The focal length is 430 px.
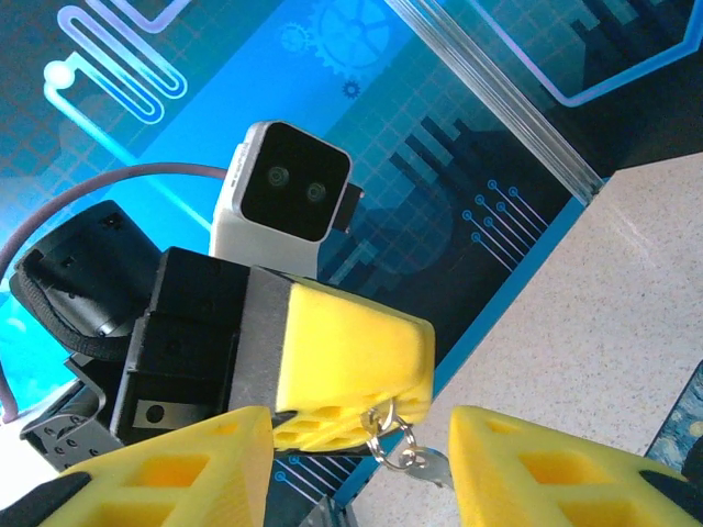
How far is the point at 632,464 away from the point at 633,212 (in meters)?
0.664

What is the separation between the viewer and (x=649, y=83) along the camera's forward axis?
56.2 centimetres

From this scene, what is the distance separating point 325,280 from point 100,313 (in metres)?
0.536

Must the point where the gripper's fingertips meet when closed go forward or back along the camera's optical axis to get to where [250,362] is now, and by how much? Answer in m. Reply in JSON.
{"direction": "forward", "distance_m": 0.036}

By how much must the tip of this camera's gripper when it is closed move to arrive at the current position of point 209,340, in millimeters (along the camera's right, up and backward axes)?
(-53, 8, -61)

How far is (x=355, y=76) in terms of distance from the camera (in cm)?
72.8

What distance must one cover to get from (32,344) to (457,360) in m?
0.674

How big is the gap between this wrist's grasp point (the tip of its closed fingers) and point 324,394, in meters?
0.017

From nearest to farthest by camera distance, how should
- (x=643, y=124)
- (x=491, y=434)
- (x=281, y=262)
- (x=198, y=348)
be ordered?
(x=491, y=434) < (x=198, y=348) < (x=281, y=262) < (x=643, y=124)

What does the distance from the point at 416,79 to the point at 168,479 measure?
2.553 ft

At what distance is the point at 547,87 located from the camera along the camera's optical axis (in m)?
0.691

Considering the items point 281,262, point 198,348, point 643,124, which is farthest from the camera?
point 643,124

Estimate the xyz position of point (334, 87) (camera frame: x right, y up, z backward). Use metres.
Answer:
(-0.031, 0.305, -0.723)

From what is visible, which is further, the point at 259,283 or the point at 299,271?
the point at 299,271

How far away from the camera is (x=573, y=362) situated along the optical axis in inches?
19.78

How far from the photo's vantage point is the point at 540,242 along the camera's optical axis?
0.788 meters

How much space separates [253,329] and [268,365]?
17mm

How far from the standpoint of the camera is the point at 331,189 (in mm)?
185

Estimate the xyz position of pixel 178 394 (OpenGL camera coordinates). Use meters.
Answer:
(-0.062, -0.045, -0.151)

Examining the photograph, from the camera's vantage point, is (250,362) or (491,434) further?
(250,362)

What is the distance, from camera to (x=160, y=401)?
0.485 feet

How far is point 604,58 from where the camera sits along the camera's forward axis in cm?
58.0

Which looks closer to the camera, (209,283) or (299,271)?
(209,283)

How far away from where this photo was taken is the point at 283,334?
0.117 meters

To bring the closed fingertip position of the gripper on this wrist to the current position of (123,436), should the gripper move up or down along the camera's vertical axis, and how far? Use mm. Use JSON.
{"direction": "down", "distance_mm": 21}

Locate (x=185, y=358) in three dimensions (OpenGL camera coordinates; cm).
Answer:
(-5.8, -3.1, -14.9)

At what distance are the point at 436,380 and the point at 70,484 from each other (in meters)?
0.723
